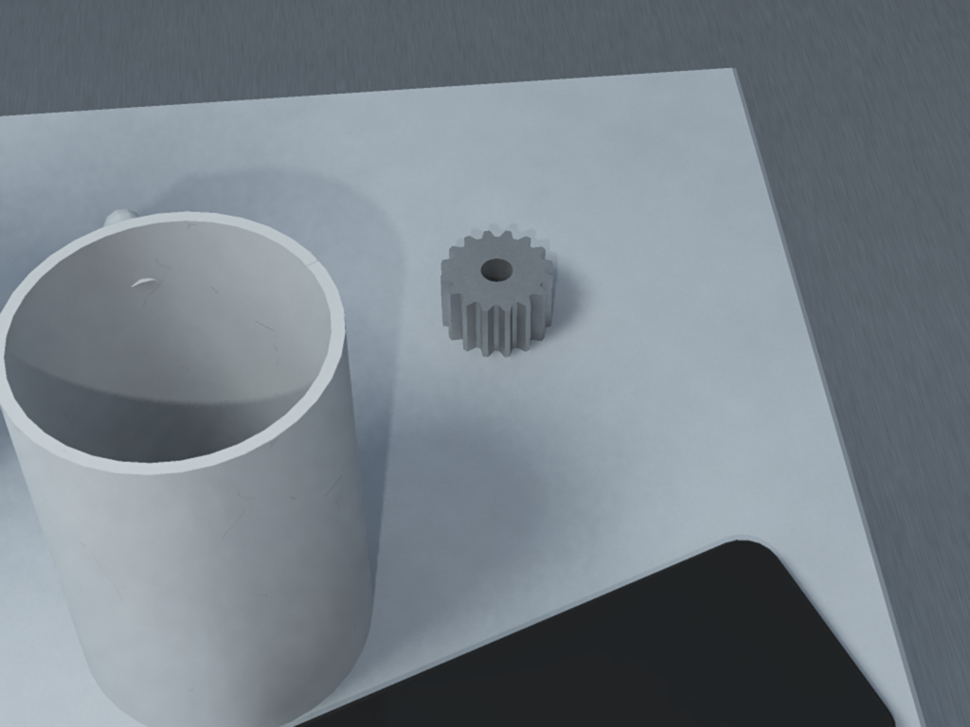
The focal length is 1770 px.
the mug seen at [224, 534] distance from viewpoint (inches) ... 15.0
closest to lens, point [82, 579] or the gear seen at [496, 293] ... point [82, 579]
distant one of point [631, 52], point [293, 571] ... point [631, 52]
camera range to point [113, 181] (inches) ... 22.8
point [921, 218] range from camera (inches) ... 62.5
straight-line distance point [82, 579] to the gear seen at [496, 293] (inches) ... 6.4
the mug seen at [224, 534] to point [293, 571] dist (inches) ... 1.1
